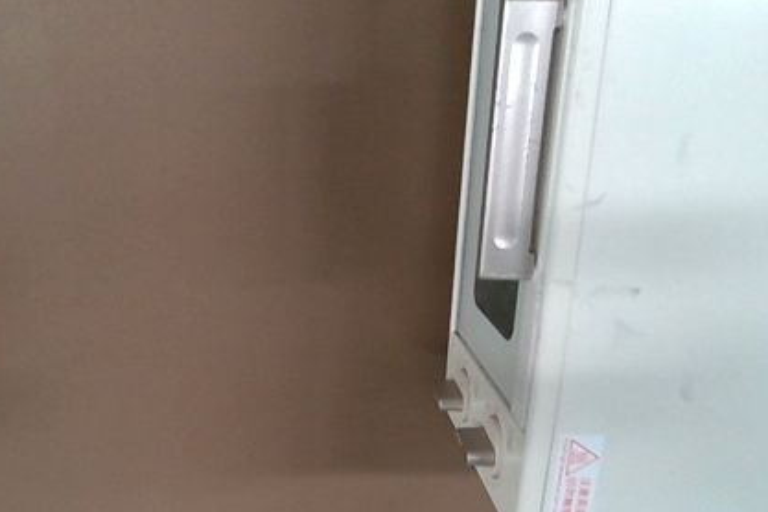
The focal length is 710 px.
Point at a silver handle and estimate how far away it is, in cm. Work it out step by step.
Position in the image: (531, 15)
Endpoints: (493, 132), (542, 138)
Apparent span = √((542 - 493)² + (138 - 132)²) = 49 px
Physical span ≈ 2.3 cm
Depth = focal length · physical span / apparent span = 710 · 2.3 / 49 = 33.3 cm
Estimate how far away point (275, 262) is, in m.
0.547
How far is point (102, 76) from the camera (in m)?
0.503
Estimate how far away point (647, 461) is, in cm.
36.8
